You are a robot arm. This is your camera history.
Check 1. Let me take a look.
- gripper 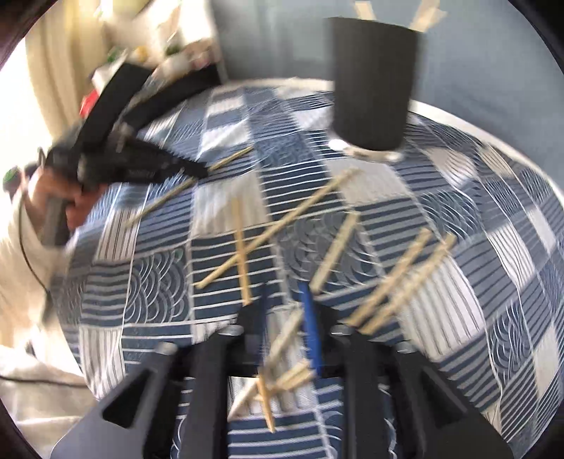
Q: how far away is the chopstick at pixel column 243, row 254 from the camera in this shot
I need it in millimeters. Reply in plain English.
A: 176 mm.
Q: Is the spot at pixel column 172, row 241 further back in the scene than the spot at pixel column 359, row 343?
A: yes
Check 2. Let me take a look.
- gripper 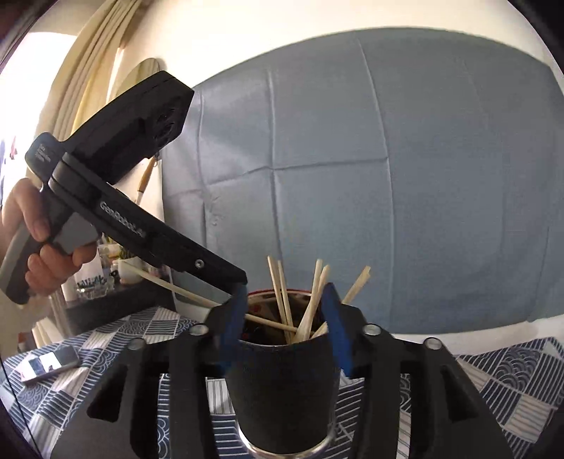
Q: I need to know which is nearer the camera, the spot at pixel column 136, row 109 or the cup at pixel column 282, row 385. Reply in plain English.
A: It looks like the spot at pixel column 136, row 109 is nearer.
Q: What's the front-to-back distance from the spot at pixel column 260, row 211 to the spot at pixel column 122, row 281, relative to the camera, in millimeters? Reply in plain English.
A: It's 81 mm farther away.
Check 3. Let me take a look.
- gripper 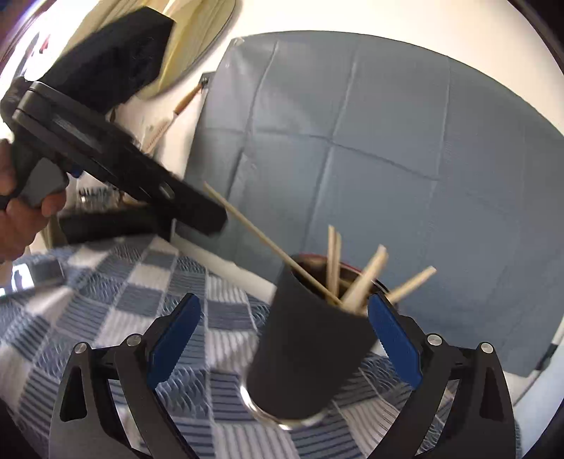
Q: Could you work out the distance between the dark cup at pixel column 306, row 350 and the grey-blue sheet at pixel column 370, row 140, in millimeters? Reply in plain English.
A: Looks like 353 mm.
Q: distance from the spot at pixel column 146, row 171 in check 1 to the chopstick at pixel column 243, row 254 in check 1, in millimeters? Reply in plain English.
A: Roughly 113 mm in a straight line.
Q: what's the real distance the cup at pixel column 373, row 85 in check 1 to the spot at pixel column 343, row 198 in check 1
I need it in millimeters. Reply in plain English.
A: approx 123 mm
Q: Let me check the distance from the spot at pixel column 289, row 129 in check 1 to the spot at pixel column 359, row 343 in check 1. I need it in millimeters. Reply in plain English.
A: I get 289 mm.
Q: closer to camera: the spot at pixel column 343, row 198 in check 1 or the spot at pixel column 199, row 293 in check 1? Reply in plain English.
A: Should be the spot at pixel column 199, row 293 in check 1.
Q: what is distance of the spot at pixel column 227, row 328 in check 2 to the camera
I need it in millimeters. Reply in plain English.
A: Approximately 84 mm.
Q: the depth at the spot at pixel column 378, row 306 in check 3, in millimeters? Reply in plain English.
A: Approximately 99 mm.
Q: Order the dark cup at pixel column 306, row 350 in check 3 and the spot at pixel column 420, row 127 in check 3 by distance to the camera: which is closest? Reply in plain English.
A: The dark cup at pixel column 306, row 350 in check 3 is nearer.
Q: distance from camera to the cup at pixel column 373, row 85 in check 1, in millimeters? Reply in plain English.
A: It's about 162 mm away.
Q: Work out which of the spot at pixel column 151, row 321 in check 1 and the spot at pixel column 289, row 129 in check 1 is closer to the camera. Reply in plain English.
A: Going with the spot at pixel column 151, row 321 in check 1.
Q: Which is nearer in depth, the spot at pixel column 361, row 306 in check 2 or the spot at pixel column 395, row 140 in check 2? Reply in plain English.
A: The spot at pixel column 395, row 140 in check 2 is in front.
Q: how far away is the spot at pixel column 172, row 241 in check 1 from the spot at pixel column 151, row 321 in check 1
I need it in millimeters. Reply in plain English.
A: About 79 mm apart.
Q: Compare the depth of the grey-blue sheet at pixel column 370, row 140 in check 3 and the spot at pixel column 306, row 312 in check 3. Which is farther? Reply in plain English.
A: The grey-blue sheet at pixel column 370, row 140 in check 3 is farther.
